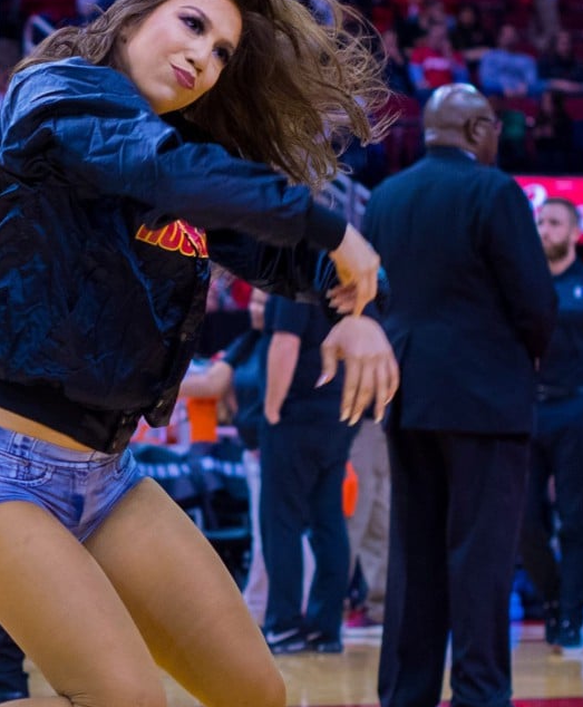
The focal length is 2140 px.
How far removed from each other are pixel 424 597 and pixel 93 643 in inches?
142

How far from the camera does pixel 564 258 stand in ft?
31.8

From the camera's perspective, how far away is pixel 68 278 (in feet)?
10.4

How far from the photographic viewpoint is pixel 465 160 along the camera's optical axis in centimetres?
665

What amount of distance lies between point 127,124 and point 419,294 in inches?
140

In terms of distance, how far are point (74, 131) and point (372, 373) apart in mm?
544

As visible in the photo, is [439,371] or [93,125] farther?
[439,371]

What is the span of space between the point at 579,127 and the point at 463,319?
36.8ft

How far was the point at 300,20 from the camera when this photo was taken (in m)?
3.54

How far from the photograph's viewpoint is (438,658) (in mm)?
6679

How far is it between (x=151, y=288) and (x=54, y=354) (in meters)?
0.19

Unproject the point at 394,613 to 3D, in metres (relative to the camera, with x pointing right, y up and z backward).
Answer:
(0.32, -0.81, -6.64)

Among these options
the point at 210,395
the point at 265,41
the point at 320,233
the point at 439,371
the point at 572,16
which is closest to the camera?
the point at 320,233

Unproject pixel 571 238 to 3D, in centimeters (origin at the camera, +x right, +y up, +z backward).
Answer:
(125, 52, -968)

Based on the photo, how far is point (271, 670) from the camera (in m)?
3.26

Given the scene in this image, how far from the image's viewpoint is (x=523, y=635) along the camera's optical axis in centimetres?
1081

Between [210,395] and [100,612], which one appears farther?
[210,395]

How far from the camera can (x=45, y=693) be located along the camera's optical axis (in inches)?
291

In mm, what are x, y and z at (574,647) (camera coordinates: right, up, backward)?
(1287, -1336, -9765)

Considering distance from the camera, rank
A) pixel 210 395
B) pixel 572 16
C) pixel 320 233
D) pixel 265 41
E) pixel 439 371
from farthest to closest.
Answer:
pixel 572 16 → pixel 210 395 → pixel 439 371 → pixel 265 41 → pixel 320 233

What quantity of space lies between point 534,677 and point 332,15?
17.3 feet

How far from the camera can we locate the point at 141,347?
3.21 meters
